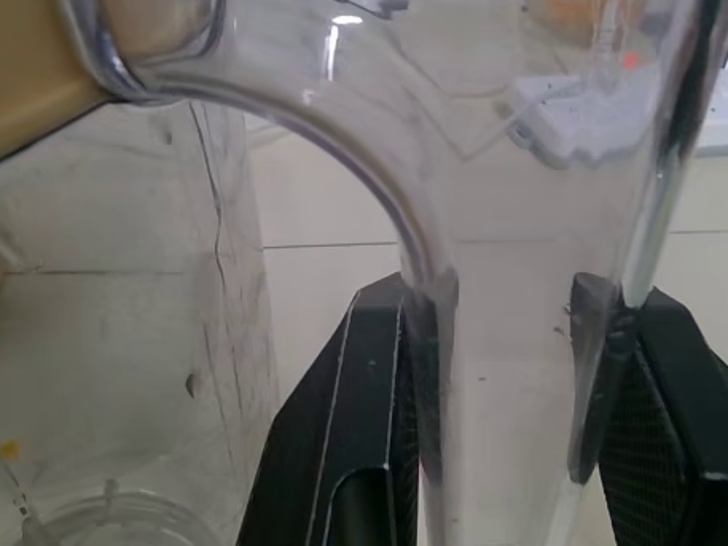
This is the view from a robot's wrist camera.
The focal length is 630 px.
<question>What is the distance between the camera and the point at (381, 411)? In centimeters, please.</question>
<answer>~6.5 cm</answer>
<question>What is the distance between the camera and the point at (692, 413)? In centimeters, please.</question>
<answer>~6.2 cm</answer>
<question>What is the distance between the camera and the point at (371, 357)? In centimeters, please.</question>
<answer>~6.9 cm</answer>
